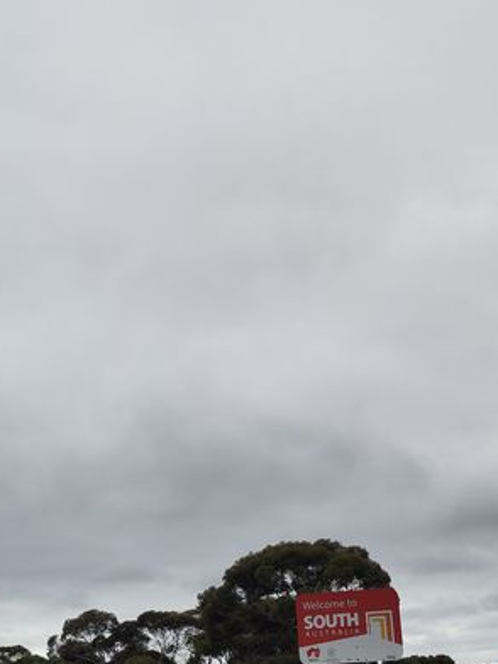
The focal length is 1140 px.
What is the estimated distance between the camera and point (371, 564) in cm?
5354

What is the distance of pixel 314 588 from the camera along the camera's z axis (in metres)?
52.7

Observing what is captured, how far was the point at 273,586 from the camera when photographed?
5430 centimetres

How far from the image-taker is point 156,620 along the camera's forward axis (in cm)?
6838

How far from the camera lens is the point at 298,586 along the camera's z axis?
177 feet
